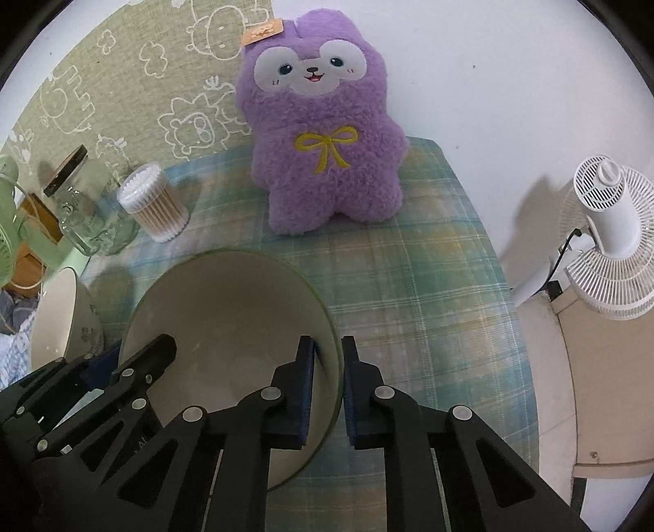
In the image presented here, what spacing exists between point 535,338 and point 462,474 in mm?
1145

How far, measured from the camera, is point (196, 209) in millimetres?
252

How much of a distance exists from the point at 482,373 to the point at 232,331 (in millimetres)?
176

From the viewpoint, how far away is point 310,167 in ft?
0.547

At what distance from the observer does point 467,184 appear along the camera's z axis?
0.358 m

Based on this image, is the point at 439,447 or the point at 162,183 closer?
the point at 439,447

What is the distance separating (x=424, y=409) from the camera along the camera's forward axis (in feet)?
0.233

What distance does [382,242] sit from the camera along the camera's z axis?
0.204m

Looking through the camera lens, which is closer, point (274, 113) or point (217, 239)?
point (274, 113)

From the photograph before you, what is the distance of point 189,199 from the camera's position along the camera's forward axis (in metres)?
0.262

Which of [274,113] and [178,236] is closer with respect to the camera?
[274,113]

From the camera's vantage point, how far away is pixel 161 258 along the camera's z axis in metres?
0.225

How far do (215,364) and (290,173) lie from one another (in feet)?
0.473

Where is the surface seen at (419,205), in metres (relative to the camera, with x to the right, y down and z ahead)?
(0.089, -0.070, 0.219)

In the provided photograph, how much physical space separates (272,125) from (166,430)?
7.53 inches

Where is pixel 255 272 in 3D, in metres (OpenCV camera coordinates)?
(-0.038, -0.004, 0.135)

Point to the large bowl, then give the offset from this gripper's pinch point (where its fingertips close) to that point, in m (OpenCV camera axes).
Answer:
[229,311], offset (-0.062, -0.017, 0.023)

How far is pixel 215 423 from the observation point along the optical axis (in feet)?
0.211
